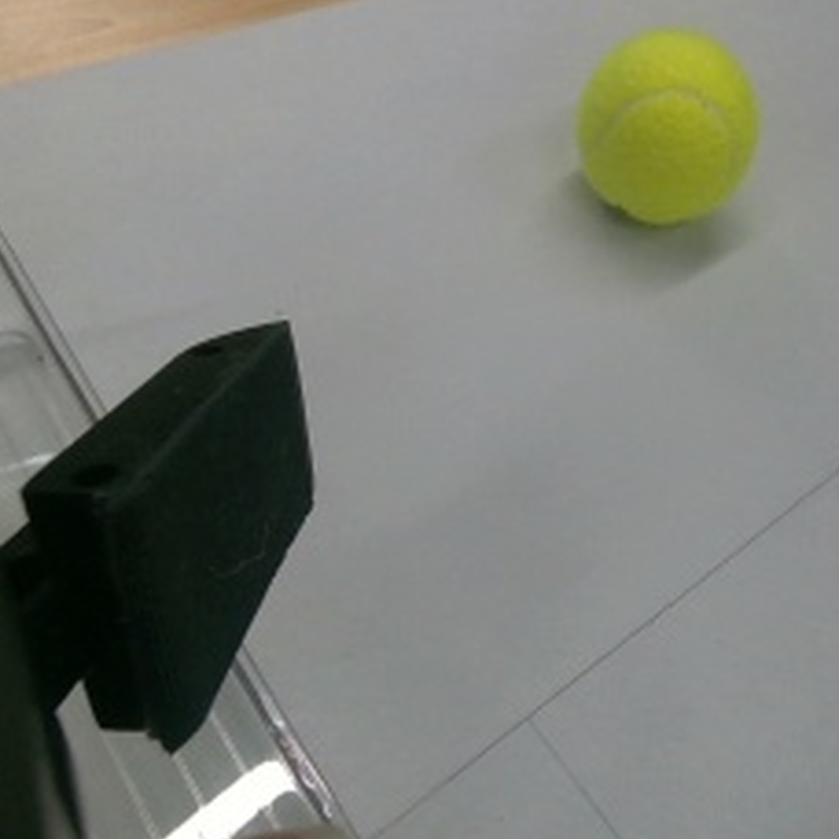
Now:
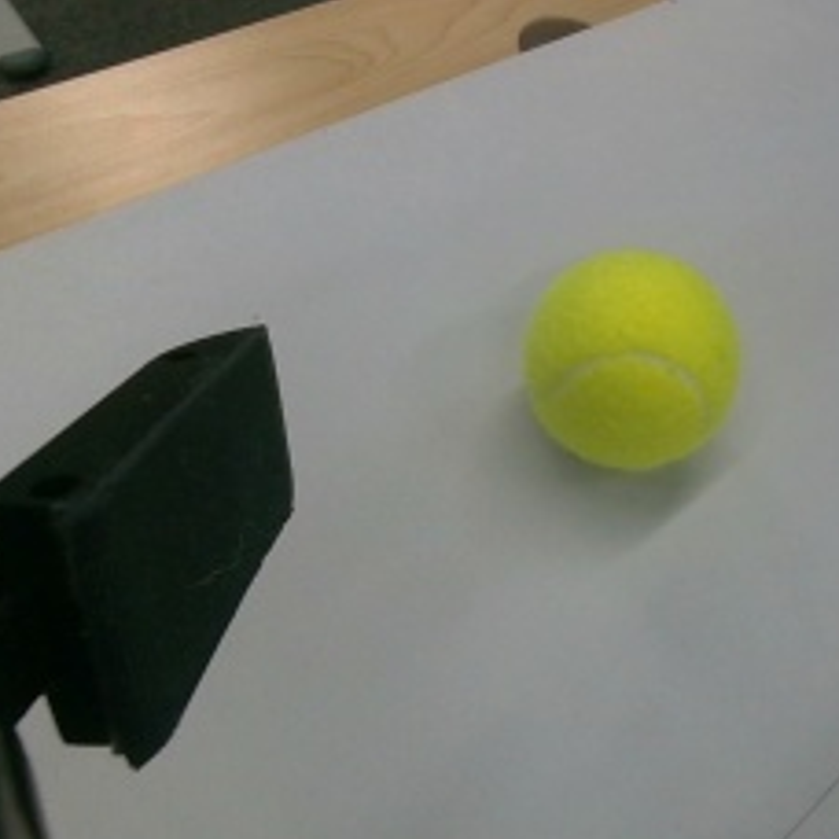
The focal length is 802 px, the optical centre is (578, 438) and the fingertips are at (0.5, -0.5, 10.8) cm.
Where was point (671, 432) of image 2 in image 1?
[705, 163]
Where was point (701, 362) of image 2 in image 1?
[729, 103]
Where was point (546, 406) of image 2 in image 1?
[597, 153]
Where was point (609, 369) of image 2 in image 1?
[653, 104]
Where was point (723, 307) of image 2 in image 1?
[747, 75]
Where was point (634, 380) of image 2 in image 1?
[675, 111]
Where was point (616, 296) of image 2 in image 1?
[659, 47]
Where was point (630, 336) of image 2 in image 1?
[671, 75]
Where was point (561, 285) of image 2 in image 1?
[610, 52]
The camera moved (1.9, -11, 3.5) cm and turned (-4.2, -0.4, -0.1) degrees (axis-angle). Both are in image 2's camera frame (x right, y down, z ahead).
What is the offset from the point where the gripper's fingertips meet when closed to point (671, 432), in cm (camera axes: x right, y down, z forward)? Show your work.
In image 1: (705, 163)
Lens distortion: small
Corrected for the turn = (705, 163) rotated by (4.2, 0.4, 0.1) degrees = (715, 95)
Shift in y = 95 - 432 = -337 px
Pixels from centre = 95 - 438 = -343 px
Depth = (focal length * move down - pixels from centre * move ahead) / shift = (802 * (-11) - (-343) * 3.5) / (-337) = (-8822 - (-1200.5)) / (-337) = -7621.5 / (-337) = 22.6 cm
Right of the camera = (x - centre x) * depth / focal length = (671 - 578) * 22.6 / 802 = 2.6 cm
Down from the camera = (y - centre y) * depth / focal length = (432 - 438) * 22.6 / 802 = -0.2 cm
From the fingertips = (right, down, depth) - fingertips = (2.6, -0.2, 22.6) - (0.5, -0.5, 10.8) = (2.1, 0.3, 11.8) cm
Would closing now pinch that exact spot? no
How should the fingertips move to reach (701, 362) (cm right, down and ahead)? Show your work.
In image 1: (729, 103)
Lens distortion: small
Corrected for the turn = (729, 103) rotated by (4.2, 0.4, 0.1) degrees = (741, 31)
Shift in y = 31 - 362 = -331 px
Pixels from centre = 31 - 438 = -407 px
Depth = (focal length * move down - pixels from centre * move ahead) / shift = (802 * (-11) - (-407) * 3.5) / (-331) = (-8822 - (-1424.5)) / (-331) = -7397.5 / (-331) = 22.3 cm
Right of the camera = (x - centre x) * depth / focal length = (701 - 578) * 22.3 / 802 = 3.4 cm
Down from the camera = (y - centre y) * depth / focal length = (362 - 438) * 22.3 / 802 = -2.1 cm
From the fingertips = (right, down, depth) - fingertips = (3.4, -2.1, 22.3) - (0.5, -0.5, 10.8) = (2.9, -1.6, 11.5) cm
Would closing now pinch that exact spot? no
